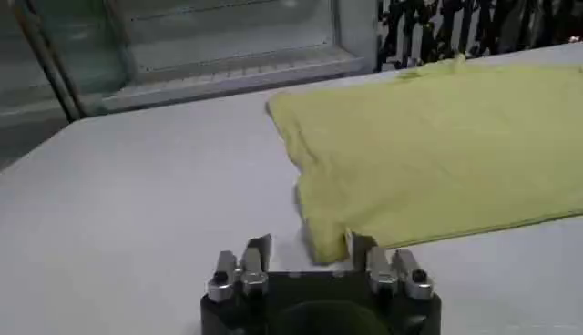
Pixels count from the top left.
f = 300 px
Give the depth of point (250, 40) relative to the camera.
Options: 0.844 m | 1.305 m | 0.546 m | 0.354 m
1.305 m
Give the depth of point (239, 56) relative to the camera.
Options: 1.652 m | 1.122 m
1.122 m
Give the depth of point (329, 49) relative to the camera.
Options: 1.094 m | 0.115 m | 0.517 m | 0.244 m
1.094 m
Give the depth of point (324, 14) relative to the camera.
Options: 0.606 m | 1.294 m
1.294 m
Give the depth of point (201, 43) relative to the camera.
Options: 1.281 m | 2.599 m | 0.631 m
1.281 m
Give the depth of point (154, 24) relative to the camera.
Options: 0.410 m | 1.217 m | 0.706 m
1.217 m
